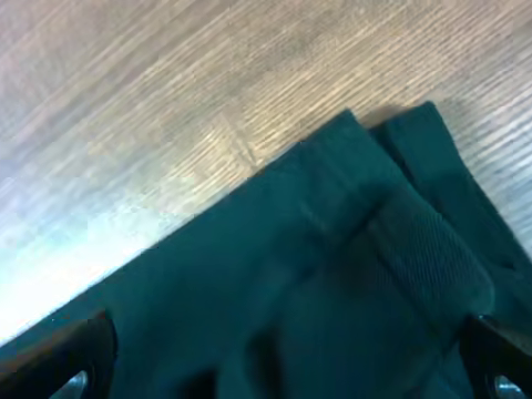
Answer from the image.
Moving straight along its axis, the tool tip reaches the level of the dark green garment at 306,295 after 2 inches.
